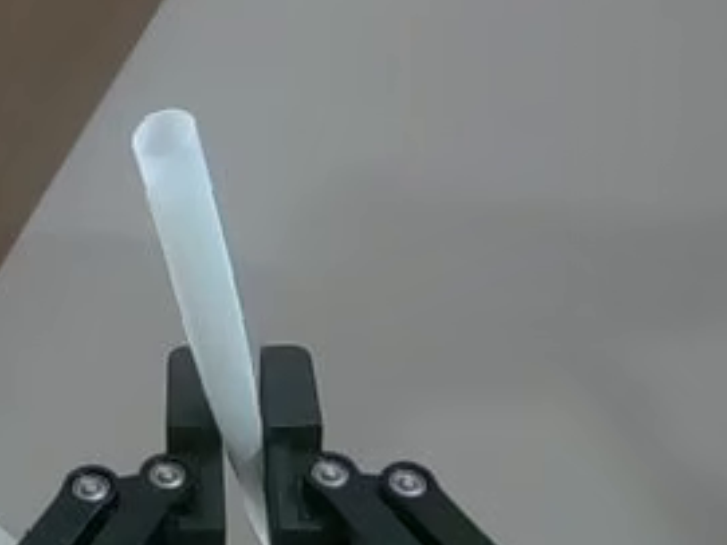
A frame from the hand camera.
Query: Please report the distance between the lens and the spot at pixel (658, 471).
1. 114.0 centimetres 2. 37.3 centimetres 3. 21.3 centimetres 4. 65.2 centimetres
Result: 4
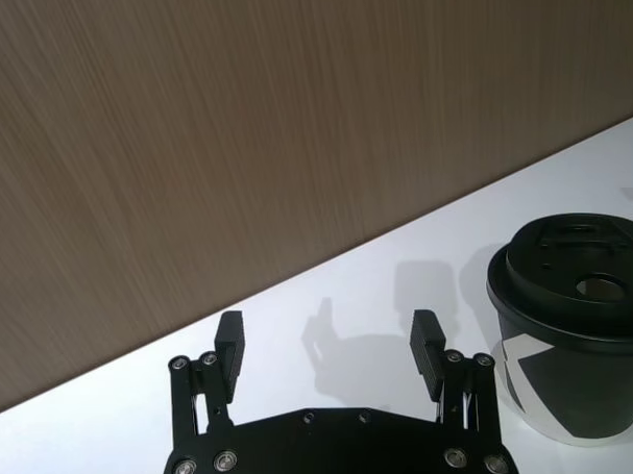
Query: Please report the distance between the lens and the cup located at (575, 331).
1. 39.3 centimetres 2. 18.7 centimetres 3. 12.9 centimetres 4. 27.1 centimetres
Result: 2
